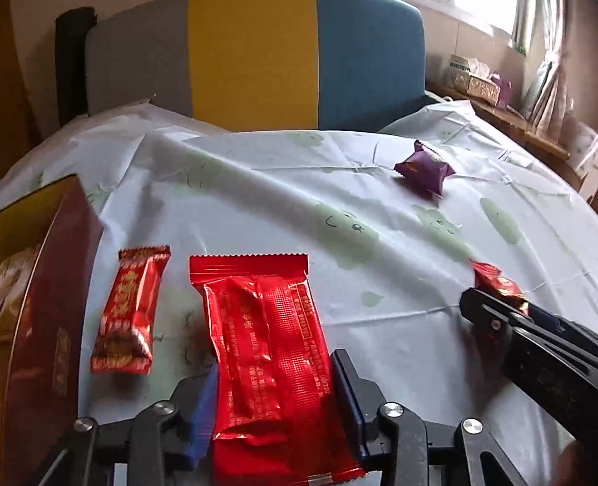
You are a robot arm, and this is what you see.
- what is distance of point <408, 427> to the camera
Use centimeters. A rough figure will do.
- About 6 centimeters
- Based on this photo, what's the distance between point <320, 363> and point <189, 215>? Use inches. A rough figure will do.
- About 6 inches
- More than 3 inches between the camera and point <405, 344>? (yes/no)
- Yes
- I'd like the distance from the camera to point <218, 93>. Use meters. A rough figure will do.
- About 0.73 meters
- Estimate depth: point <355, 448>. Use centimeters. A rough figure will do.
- About 6 centimeters
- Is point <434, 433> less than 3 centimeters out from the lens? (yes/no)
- No
